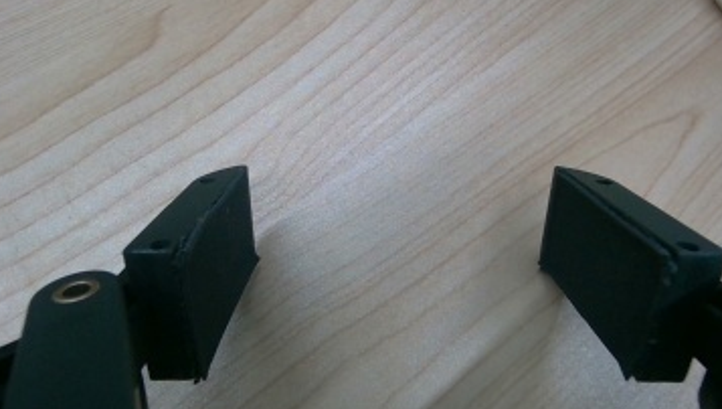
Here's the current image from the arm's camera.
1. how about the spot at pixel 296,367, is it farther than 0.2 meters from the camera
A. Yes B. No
B. No
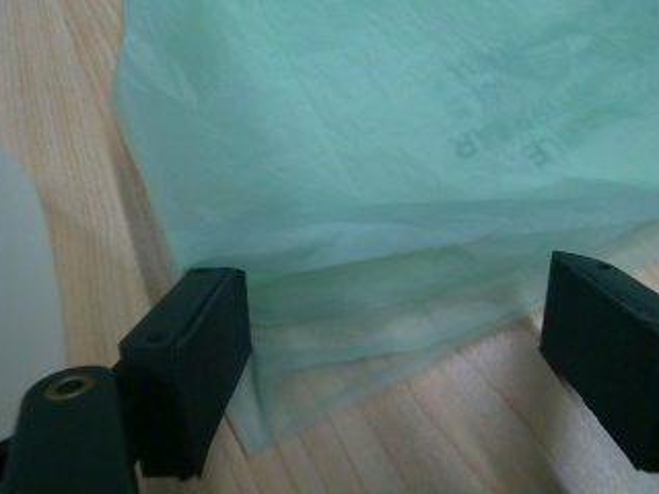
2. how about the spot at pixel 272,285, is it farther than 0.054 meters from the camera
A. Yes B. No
A. Yes
